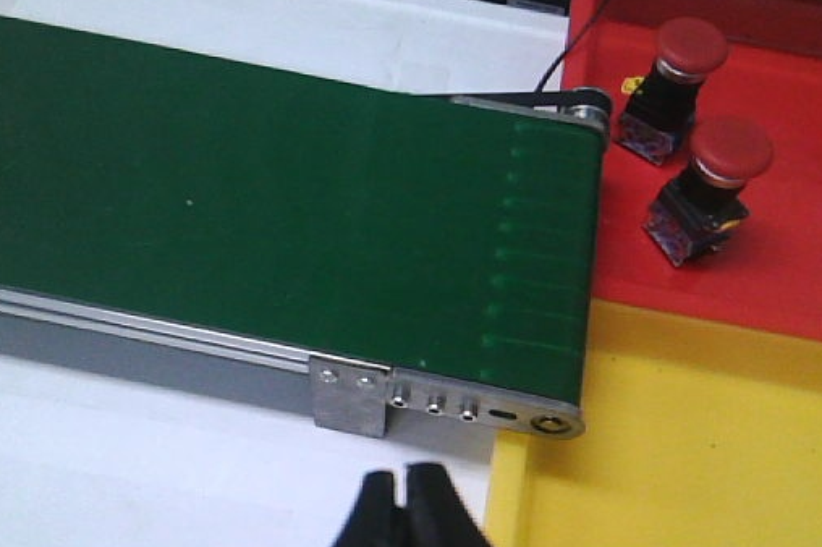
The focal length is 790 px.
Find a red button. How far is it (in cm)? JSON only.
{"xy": [691, 47], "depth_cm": 41.1}
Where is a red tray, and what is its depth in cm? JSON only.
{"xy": [821, 266], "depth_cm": 43.9}
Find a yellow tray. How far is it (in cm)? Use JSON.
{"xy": [720, 541], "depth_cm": 35.8}
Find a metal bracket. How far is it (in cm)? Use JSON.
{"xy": [347, 387], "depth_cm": 33.4}
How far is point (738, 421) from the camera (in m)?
0.389
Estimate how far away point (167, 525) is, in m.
0.352
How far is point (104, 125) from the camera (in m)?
0.373
